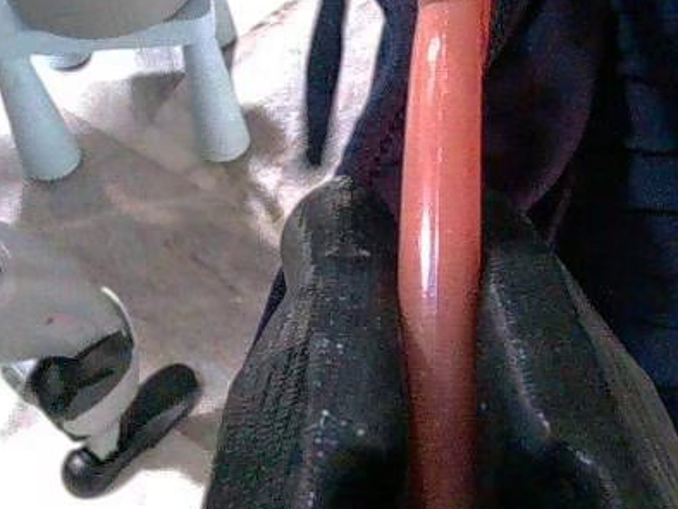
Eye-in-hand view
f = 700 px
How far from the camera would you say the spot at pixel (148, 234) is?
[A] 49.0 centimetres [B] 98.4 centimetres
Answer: B
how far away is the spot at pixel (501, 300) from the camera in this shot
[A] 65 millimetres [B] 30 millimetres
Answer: A
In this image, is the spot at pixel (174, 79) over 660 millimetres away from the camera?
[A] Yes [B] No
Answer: A
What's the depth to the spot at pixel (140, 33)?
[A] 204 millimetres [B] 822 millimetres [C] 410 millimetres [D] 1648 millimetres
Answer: B
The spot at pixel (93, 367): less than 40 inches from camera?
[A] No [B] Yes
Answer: B
